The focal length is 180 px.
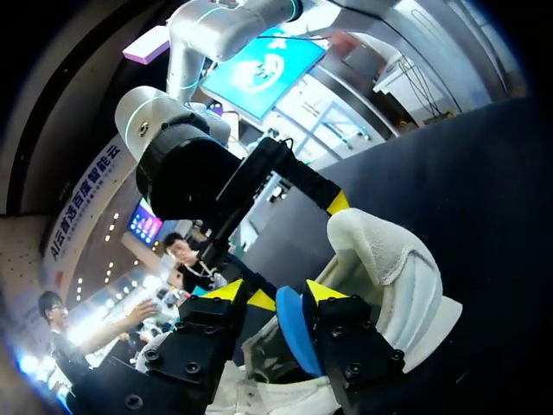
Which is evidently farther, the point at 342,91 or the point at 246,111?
the point at 342,91

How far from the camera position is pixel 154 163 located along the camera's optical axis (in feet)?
0.293

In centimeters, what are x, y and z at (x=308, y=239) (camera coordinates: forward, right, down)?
(41.5, 7.8, 6.3)

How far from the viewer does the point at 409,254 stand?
0.071m

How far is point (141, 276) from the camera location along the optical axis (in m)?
4.942

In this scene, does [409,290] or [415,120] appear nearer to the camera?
[409,290]

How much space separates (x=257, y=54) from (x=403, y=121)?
5.445ft

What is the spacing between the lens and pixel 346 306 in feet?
0.238

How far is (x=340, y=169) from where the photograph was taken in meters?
0.495

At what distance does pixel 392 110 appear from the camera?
1.448 metres

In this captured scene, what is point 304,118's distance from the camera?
3.398 m

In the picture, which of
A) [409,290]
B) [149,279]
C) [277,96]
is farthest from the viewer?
[149,279]

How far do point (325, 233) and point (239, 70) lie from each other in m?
1.570

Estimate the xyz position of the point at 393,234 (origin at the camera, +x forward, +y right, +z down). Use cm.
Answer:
(7.8, 6.0, 1.2)

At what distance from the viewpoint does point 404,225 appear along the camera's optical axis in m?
0.183

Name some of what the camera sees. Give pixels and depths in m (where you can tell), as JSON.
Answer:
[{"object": "blue-edged insole", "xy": [297, 333]}, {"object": "white shoe", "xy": [389, 259], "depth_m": 0.072}]

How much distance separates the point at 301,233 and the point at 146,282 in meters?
6.769
